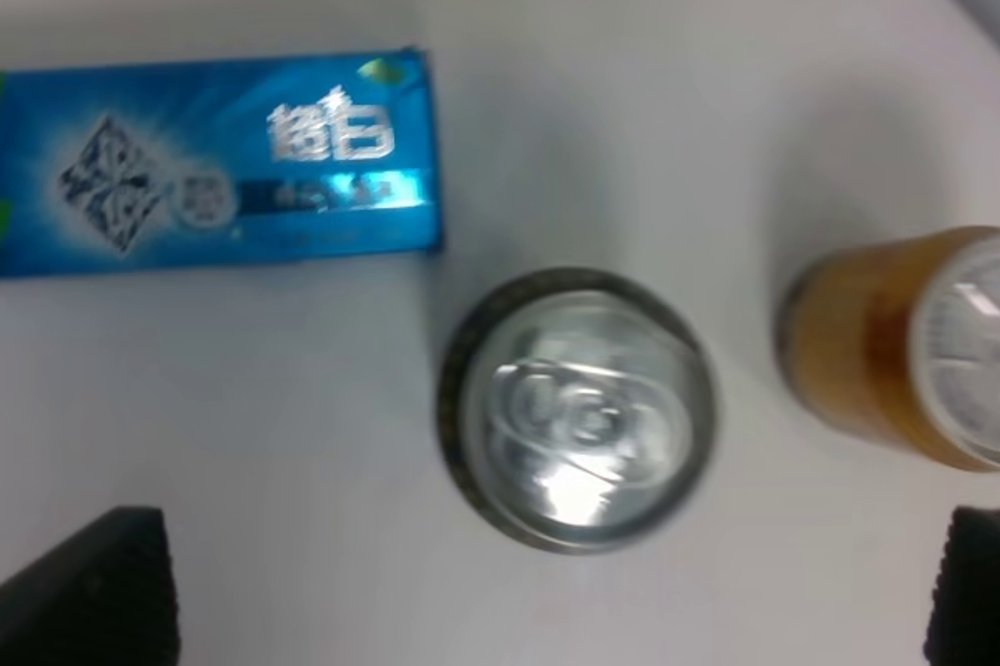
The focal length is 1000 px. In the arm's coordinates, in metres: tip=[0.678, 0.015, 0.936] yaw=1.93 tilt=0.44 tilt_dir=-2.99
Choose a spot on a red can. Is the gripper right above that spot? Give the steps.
Red can: pixel (578, 412)
Going straight down, the gripper lands at: (507, 493)
Gap right in the image ~ 0.015 m
Gap up in the image ~ 0.018 m
Image right, in the arm's axes = (cos(yaw), sin(yaw)) = (cos(1.93), sin(1.93)) = (-0.352, 0.936)
Image up, in the arm's axes = (-sin(yaw), cos(yaw)) = (-0.936, -0.352)
Move = gap right * image right + gap up * image up = 0.015 * (-0.352, 0.936) + 0.018 * (-0.936, -0.352) = (-0.022, 0.008) m
New position = tip + move = (0.678, 0.015) + (-0.022, 0.008) = (0.656, 0.023) m
Length of the move = sqrt((-0.022)**2 + 0.008**2) = 0.023 m
Lined up (within 0.02 m)? 0.023 >= 0.02, so no
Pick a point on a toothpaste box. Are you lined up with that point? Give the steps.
Toothpaste box: pixel (218, 162)
Going straight down, the gripper lands at: (507, 493)
Gap right in the image ~ -0.073 m
Gap up in the image ~ 0.083 m
Image right, in the arm's axes = (cos(yaw), sin(yaw)) = (cos(1.93), sin(1.93)) = (-0.352, 0.936)
Image up, in the arm's axes = (-sin(yaw), cos(yaw)) = (-0.936, -0.352)
Move = gap right * image right + gap up * image up = -0.073 * (-0.352, 0.936) + 0.083 * (-0.936, -0.352) = (-0.052, -0.098) m
New position = tip + move = (0.678, 0.015) + (-0.052, -0.098) = (0.626, -0.083) m
Length of the move = sqrt((-0.052)**2 + (-0.098)**2) = 0.111 m
Lined up (within 0.02 m)? 0.111 >= 0.02, so no
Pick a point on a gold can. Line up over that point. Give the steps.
Gold can: pixel (932, 347)
Going straight down, the gripper lands at: (507, 493)
Gap right in the image ~ 0.100 m
Gap up in the image ~ 0.032 m
Image right, in the arm's axes = (cos(yaw), sin(yaw)) = (cos(1.93), sin(1.93)) = (-0.352, 0.936)
Image up, in the arm's axes = (-sin(yaw), cos(yaw)) = (-0.936, -0.352)
Move = gap right * image right + gap up * image up = 0.100 * (-0.352, 0.936) + 0.032 * (-0.936, -0.352) = (-0.065, 0.082) m
New position = tip + move = (0.678, 0.015) + (-0.065, 0.082) = (0.613, 0.097) m
Length of the move = sqrt((-0.065)**2 + 0.082**2) = 0.105 m
Already lined up (within 0.02 m)? 0.105 >= 0.02, so no
